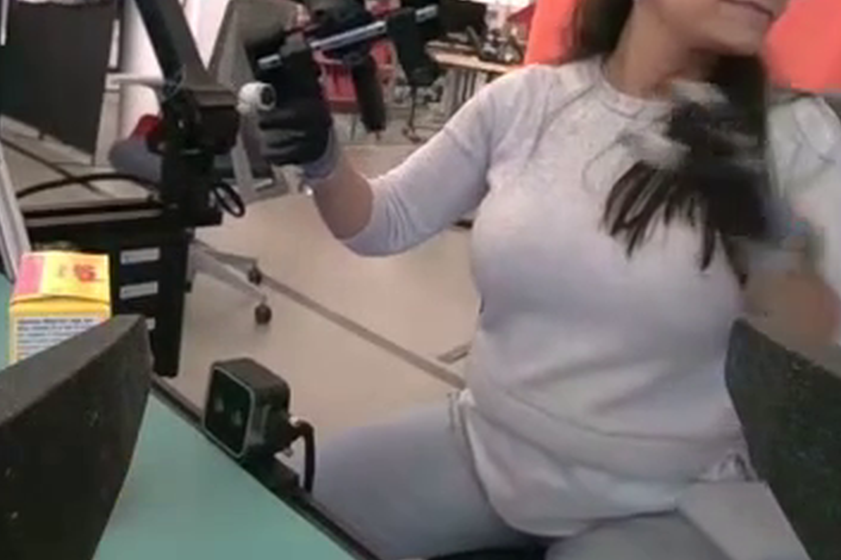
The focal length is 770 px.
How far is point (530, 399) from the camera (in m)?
0.654
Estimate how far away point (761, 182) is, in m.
0.595
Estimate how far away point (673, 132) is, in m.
0.636
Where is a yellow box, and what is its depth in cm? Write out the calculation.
Pixel: (63, 291)
Opposite edges: (10, 306), (110, 306)
Size in the image = 110 − 10 = 100 px
Actual size ≈ 4.2 cm
Distance = focal length × actual size / size in the image = 770 × 4.2 / 100 = 32.3 cm
